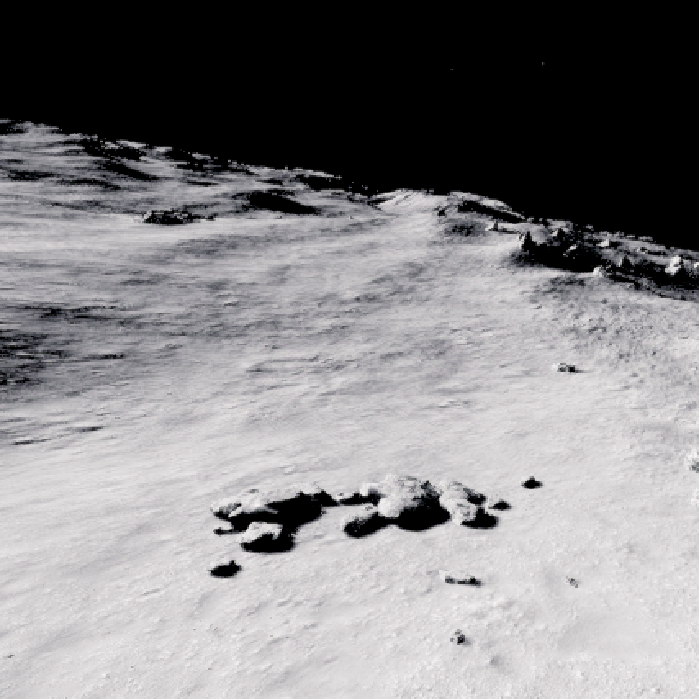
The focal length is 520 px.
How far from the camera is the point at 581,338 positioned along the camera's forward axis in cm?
4298

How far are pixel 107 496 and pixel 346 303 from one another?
39.5 m

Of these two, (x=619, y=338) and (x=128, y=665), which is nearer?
(x=128, y=665)

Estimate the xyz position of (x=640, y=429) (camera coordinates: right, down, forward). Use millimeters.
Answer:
(12007, 3277, 20691)

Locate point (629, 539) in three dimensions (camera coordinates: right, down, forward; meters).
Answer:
(6.04, 4.05, 11.05)

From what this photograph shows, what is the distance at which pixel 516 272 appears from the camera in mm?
75588

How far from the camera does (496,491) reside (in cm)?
1463

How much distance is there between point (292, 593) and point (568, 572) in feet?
17.0

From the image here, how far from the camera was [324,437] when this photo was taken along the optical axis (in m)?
21.0

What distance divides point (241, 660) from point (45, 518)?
29.1 feet

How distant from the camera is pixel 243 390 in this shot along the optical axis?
29.1m

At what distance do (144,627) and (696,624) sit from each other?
347 inches

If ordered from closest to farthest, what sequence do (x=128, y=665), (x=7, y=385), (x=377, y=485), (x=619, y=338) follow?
(x=128, y=665), (x=377, y=485), (x=7, y=385), (x=619, y=338)

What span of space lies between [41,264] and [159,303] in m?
16.3

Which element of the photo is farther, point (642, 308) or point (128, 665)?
point (642, 308)

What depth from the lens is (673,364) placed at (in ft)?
114

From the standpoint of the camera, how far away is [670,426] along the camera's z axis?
21185mm

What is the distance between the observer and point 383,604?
948cm

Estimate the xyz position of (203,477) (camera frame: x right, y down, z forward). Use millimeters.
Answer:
(-4408, 3886, 17356)

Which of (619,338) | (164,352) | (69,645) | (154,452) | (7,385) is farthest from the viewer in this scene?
(619,338)

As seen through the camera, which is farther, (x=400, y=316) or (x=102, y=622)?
(x=400, y=316)

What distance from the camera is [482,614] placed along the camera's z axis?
8855 millimetres

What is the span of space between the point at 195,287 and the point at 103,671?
4866cm
